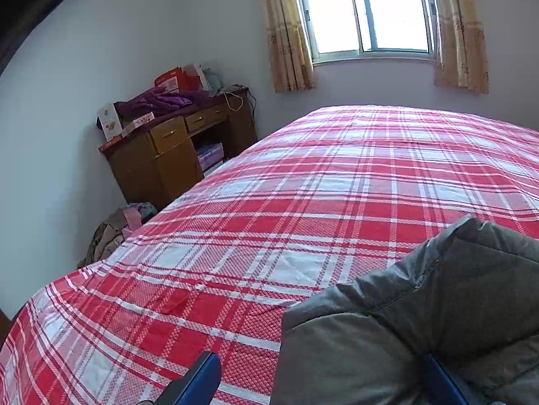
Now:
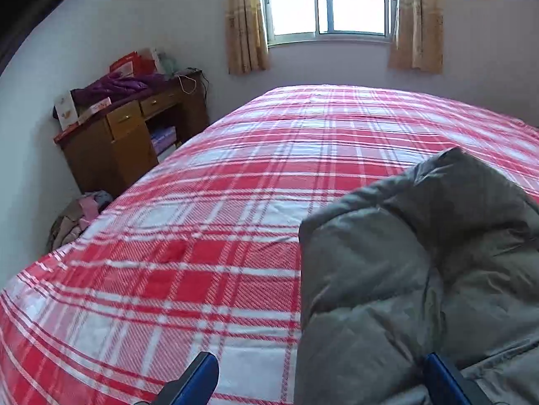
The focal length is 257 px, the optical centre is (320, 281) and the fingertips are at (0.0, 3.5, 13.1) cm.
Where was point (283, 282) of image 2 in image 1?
[276, 359]
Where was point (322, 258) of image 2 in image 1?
[292, 369]
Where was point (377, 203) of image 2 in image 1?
[365, 310]
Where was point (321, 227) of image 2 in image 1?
[300, 326]
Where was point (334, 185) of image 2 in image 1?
[359, 232]
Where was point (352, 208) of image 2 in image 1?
[338, 310]
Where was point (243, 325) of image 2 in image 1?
[227, 403]
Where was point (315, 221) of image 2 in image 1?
[296, 317]
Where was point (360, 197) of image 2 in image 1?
[348, 297]
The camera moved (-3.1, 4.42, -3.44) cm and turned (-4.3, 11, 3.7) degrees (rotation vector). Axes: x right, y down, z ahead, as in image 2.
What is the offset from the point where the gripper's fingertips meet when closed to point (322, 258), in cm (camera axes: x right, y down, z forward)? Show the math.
In image 1: (292, 369)
Lens distortion: small
Without the rotation = (292, 369) rotated by (4.3, -11, -3.7) degrees = (247, 354)
Disparity in y = 354 - 258 = 96 px
Pixels from centre = 354 - 281 = 73 px
Depth = (focal length × move down - pixels from centre × move ahead) / disparity = (257 × 4.42 - 73 × (-3.44)) / 96 = (1135.94 - (-251.12)) / 96 = 1387.06 / 96 = 14.4 cm
Right of the camera = (x - centre x) × depth / focal length = (322 - 320) × 14.4 / 257 = 0.1 cm
Down from the camera = (y - centre y) × depth / focal length = (258 - 281) × 14.4 / 257 = -1.3 cm
Offset = (right, down, depth) - fingertips = (0.1, -1.3, 14.4) - (0.0, 3.5, 13.1) = (0.1, -4.8, 1.3) cm
Would closing now pinch that exact spot? no
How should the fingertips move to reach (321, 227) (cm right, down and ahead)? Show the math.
In image 1: (300, 326)
Lens distortion: small
Without the rotation = (300, 326) rotated by (4.3, -11, -3.7) degrees = (252, 310)
Disparity in y = 310 - 227 = 83 px
Pixels from centre = 310 - 281 = 29 px
Depth = (focal length × move down - pixels from centre × move ahead) / disparity = (257 × 4.42 - 29 × (-3.44)) / 83 = (1135.94 - (-99.76)) / 83 = 1235.7 / 83 = 14.9 cm
Right of the camera = (x - centre x) × depth / focal length = (321 - 320) × 14.9 / 257 = 0.1 cm
Down from the camera = (y - centre y) × depth / focal length = (227 - 281) × 14.9 / 257 = -3.1 cm
Offset = (right, down, depth) - fingertips = (0.1, -3.1, 14.9) - (0.0, 3.5, 13.1) = (0.1, -6.6, 1.8) cm
Would closing now pinch that exact spot? no
